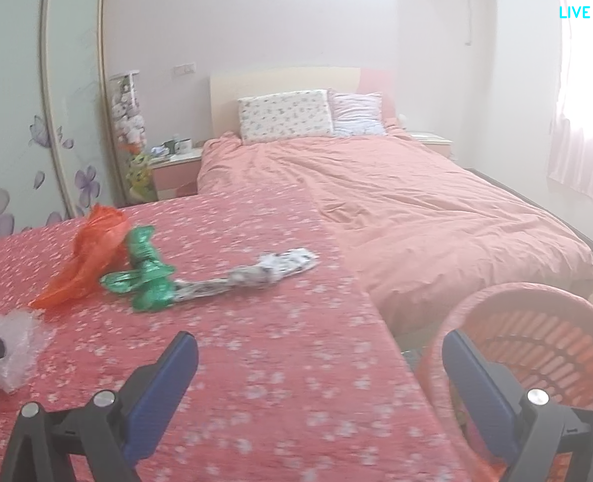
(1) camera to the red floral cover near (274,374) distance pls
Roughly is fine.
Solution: about 0.2 m
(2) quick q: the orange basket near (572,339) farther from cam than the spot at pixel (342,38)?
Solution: no
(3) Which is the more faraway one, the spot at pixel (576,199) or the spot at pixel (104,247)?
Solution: the spot at pixel (576,199)
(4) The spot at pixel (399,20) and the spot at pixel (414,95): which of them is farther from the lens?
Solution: the spot at pixel (414,95)
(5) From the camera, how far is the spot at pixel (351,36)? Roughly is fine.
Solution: about 2.1 m
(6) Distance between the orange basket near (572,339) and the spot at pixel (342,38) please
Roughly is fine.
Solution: about 2.6 m
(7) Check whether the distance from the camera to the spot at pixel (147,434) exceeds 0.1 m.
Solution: no
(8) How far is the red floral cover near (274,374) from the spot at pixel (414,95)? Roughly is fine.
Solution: about 2.9 m
